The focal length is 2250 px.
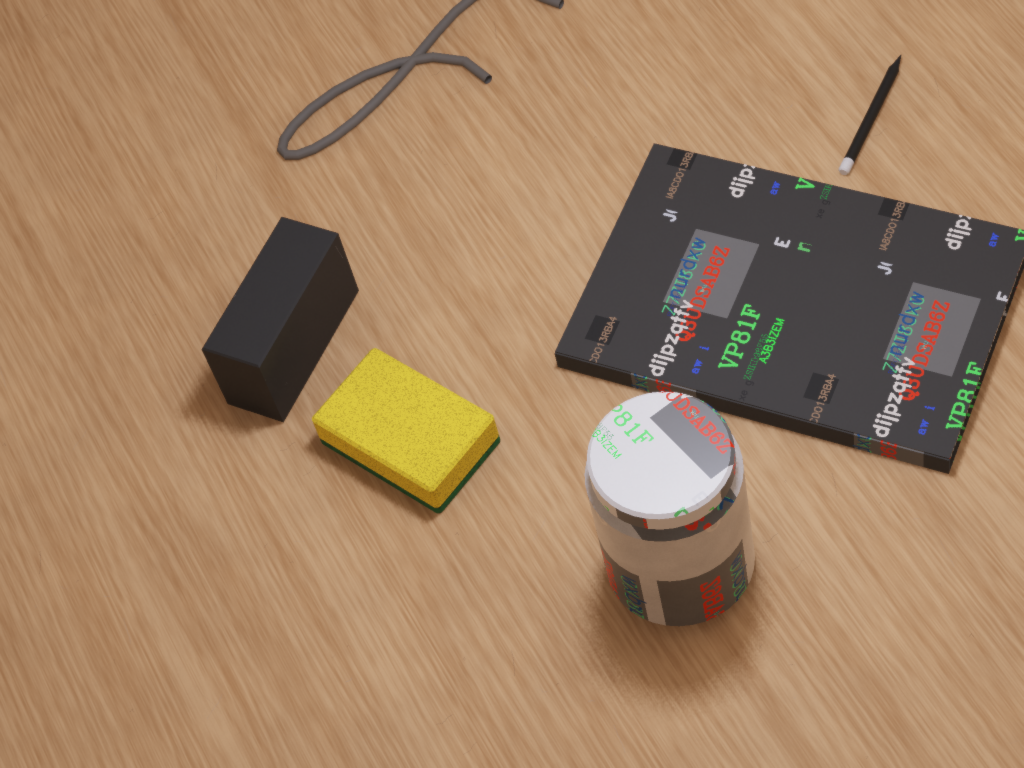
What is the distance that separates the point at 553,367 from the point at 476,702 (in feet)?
0.74

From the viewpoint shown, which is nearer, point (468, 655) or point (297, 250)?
point (468, 655)

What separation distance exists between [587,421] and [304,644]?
0.709 feet

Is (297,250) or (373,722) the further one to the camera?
(297,250)

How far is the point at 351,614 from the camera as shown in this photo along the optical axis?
1.31 m

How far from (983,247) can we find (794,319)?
123mm

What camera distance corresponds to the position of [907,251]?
1.37 meters

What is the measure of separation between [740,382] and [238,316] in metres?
0.30

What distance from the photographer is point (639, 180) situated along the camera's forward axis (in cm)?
142.9

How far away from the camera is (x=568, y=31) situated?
5.012 feet

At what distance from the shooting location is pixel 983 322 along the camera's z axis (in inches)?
52.47

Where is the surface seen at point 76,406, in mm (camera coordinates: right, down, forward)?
(-275, 14, 1420)

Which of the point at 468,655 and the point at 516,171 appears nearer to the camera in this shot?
the point at 468,655

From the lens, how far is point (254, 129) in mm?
1523

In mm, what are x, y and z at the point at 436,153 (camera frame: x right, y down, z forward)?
(-50, -152, 1487)

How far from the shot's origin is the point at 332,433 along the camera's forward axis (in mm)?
1347

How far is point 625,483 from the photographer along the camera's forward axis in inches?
46.60
